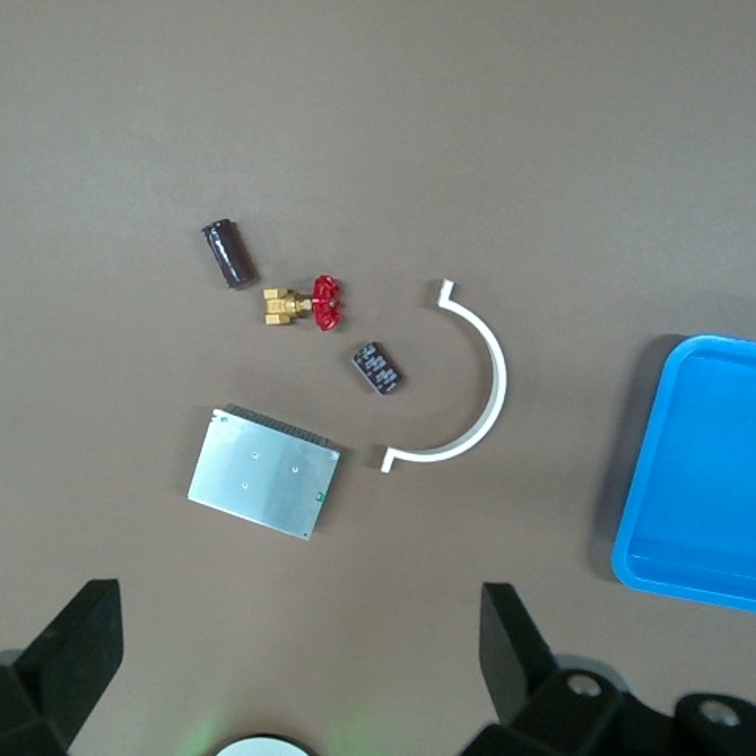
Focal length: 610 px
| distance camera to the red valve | 22.3 in |
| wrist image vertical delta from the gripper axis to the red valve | Up by 4.5 in |
